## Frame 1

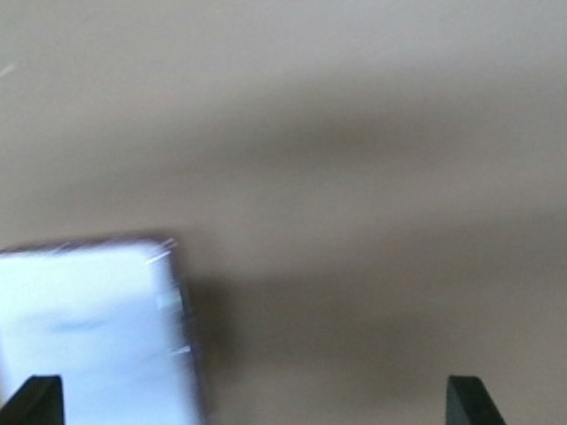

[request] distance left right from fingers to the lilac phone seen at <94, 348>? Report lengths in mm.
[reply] 65 to the left
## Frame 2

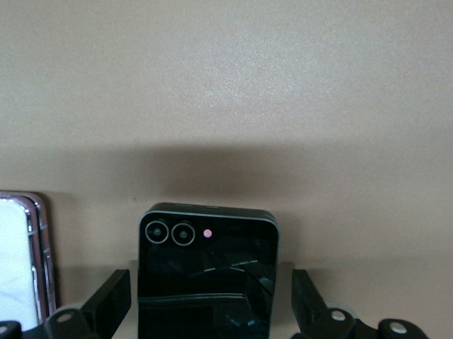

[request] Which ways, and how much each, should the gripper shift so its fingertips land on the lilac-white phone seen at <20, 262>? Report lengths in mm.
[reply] 96 to the left; 18 up; 23 back
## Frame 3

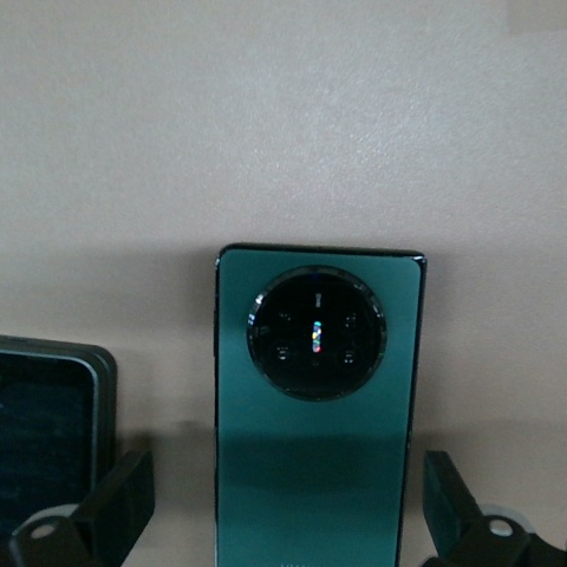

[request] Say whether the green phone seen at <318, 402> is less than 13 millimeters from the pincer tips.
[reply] Nope.
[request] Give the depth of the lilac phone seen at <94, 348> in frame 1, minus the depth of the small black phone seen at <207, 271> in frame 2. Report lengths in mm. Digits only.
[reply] 102
